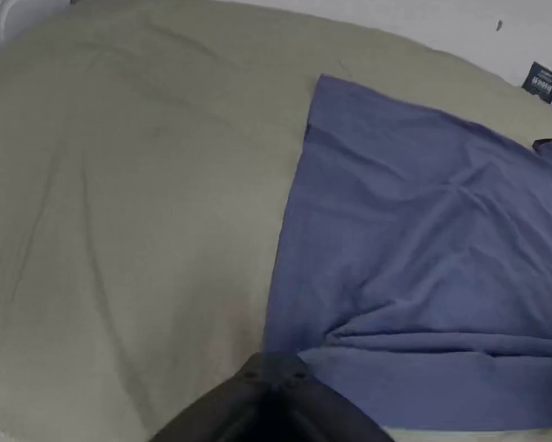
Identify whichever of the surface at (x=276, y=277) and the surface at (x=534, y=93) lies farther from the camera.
The surface at (x=534, y=93)
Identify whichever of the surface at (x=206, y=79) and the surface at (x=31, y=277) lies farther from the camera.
The surface at (x=206, y=79)
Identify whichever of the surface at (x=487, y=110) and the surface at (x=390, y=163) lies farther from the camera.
The surface at (x=487, y=110)
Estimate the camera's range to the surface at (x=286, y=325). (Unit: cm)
20.4 cm
